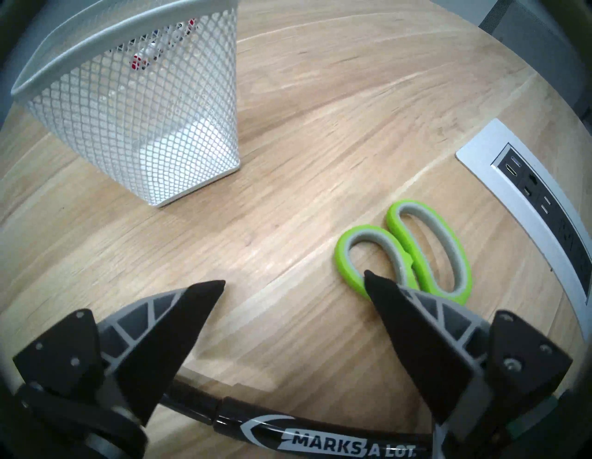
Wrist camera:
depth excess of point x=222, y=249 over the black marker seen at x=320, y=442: 6.1 centimetres
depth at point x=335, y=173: 16.7 centimetres
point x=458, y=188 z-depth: 16.7 centimetres
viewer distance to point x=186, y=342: 8.2 centimetres
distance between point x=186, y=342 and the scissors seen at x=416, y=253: 13.1 centimetres
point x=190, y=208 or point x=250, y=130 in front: Point x=190, y=208
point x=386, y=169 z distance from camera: 17.1 centimetres
